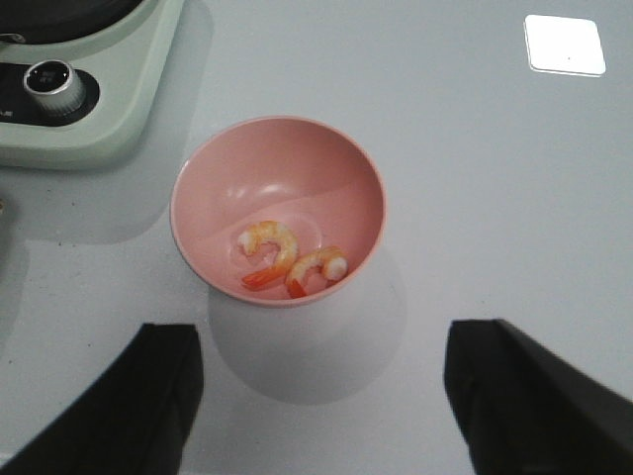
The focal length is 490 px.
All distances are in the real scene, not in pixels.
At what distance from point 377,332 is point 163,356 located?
0.816 feet

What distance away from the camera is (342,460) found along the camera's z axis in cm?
29.5

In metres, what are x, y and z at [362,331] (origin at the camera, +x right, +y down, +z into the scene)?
(0.033, 0.071, 0.330)

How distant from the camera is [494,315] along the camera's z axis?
0.34m

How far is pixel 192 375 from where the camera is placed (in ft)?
0.34

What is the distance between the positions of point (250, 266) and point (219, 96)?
6.40 inches

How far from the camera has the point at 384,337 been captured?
1.078 feet

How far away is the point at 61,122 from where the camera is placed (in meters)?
0.33

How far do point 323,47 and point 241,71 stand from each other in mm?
79

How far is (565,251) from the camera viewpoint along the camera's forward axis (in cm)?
36.0

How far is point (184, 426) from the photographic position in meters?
0.10

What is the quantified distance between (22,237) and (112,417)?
324 millimetres

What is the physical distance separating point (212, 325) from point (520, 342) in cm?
26.1

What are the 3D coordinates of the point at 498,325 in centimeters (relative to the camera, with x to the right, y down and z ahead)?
(4.0, 2.1, 10.5)

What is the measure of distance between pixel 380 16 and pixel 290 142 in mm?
200

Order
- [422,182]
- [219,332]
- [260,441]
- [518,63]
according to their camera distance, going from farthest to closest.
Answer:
1. [518,63]
2. [422,182]
3. [219,332]
4. [260,441]

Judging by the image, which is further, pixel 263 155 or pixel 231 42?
pixel 231 42

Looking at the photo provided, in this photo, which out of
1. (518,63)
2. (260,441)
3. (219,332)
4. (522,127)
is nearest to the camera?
(260,441)

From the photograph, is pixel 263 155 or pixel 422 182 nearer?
pixel 263 155

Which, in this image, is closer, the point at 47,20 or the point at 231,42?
the point at 47,20

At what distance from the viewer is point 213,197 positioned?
1.106 ft

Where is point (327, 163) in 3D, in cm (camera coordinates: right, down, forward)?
(1.0, -4.4, 34.5)

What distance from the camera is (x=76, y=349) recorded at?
320 mm
